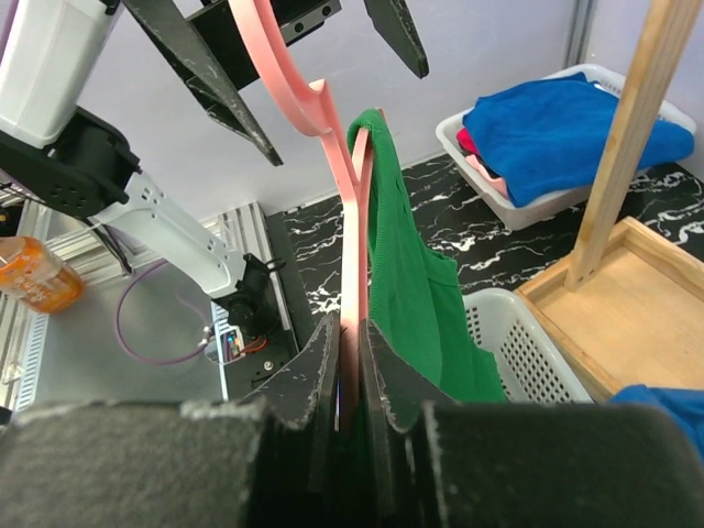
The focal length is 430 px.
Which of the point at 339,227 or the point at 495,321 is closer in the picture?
the point at 495,321

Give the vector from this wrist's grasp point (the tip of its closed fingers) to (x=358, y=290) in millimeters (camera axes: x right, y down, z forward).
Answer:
(2, -11, 5)

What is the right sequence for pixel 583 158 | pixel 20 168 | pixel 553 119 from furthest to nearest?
pixel 553 119 → pixel 583 158 → pixel 20 168

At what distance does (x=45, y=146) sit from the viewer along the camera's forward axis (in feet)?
1.31

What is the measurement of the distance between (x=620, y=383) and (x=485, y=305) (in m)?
0.20

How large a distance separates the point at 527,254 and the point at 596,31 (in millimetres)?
480

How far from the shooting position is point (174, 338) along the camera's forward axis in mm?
759

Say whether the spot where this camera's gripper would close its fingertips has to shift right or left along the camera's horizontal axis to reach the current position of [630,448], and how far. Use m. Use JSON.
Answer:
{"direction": "right", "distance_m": 0.022}

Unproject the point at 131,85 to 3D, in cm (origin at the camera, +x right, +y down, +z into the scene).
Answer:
(-36.3, -29.7, 68.9)

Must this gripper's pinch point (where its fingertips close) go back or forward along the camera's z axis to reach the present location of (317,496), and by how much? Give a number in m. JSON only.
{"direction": "back", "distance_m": 0.090}

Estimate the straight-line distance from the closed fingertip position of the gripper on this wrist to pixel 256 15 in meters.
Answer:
0.10

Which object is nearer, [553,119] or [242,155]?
[553,119]

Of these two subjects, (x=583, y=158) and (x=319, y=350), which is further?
(x=583, y=158)

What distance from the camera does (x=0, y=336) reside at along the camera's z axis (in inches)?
33.51

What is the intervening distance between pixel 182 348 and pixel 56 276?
1.022ft

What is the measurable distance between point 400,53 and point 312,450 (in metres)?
0.24

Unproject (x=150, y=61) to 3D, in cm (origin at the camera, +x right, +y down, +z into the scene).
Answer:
(-32.4, -32.7, 67.1)

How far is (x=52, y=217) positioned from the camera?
1030 mm

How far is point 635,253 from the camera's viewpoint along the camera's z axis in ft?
2.18

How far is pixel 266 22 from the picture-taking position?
4.30 inches

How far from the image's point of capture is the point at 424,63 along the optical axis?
223mm

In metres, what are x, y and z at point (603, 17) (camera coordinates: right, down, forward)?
(0.459, -0.468, 0.791)

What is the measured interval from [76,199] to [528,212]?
62.2 cm

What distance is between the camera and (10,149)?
1.250 ft

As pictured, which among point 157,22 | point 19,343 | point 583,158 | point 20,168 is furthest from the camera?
point 19,343

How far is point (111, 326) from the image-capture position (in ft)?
2.65

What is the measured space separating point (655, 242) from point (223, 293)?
0.63 metres
